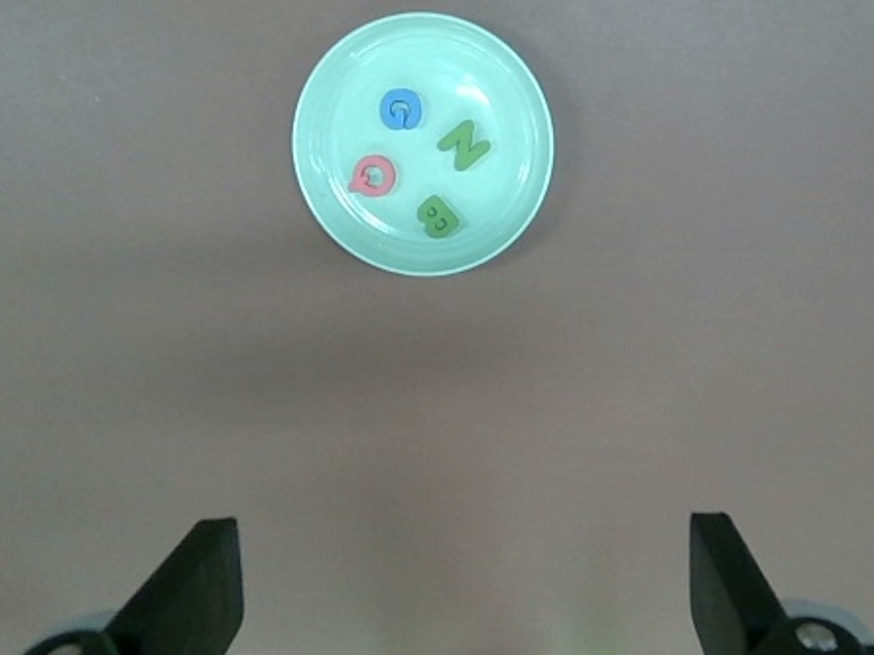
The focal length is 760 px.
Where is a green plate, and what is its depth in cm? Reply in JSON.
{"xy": [422, 124], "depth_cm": 59.4}
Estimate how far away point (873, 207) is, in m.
0.600
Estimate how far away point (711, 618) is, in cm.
13.3
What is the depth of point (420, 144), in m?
0.597
